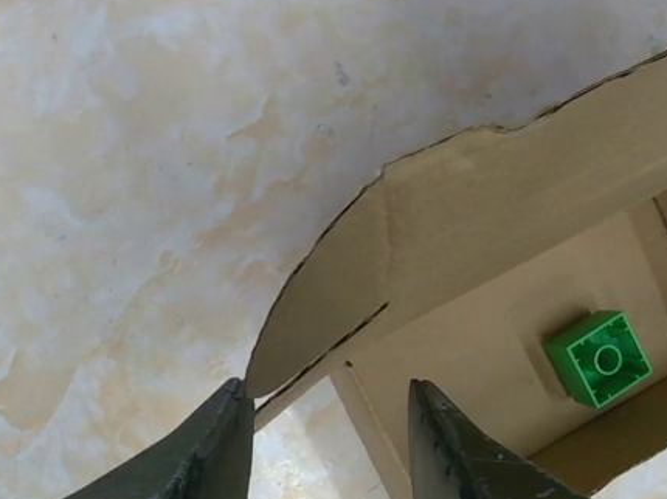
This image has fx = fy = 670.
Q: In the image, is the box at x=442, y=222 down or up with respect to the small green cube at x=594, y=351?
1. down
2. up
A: 2. up
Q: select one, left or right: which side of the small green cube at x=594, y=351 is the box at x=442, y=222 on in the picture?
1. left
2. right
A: 1. left
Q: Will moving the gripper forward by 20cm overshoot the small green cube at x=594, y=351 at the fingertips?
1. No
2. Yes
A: 2. Yes
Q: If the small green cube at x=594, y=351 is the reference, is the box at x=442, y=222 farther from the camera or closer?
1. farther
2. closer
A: 2. closer
